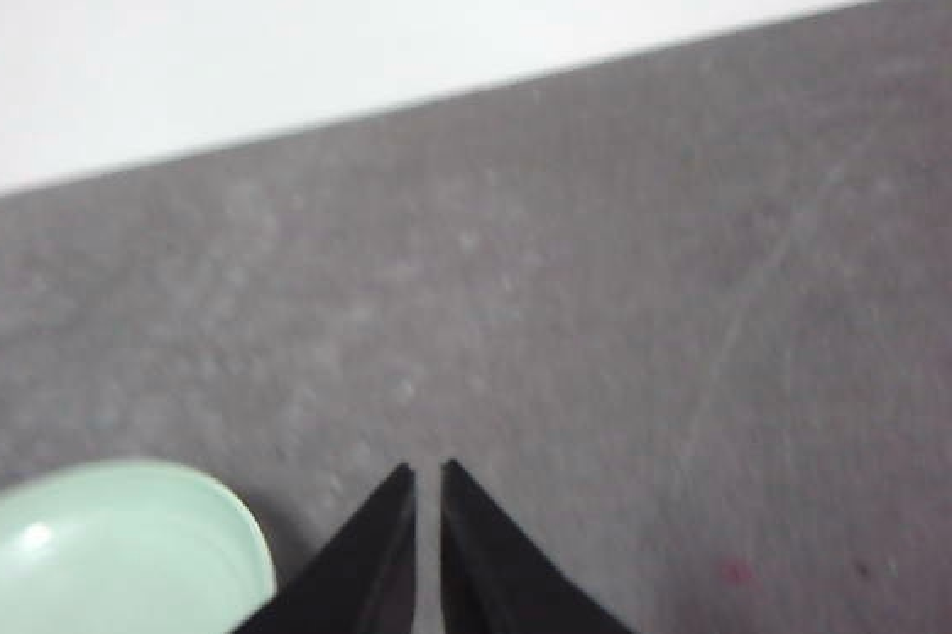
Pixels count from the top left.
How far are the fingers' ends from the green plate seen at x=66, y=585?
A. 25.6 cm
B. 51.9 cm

A.

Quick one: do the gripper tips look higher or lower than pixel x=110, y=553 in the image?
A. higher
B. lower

A.

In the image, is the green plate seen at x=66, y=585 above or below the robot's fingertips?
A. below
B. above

A.

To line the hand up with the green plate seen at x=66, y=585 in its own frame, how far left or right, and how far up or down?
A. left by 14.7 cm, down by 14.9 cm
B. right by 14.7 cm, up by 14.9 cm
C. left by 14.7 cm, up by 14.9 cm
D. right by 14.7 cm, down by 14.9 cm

A.

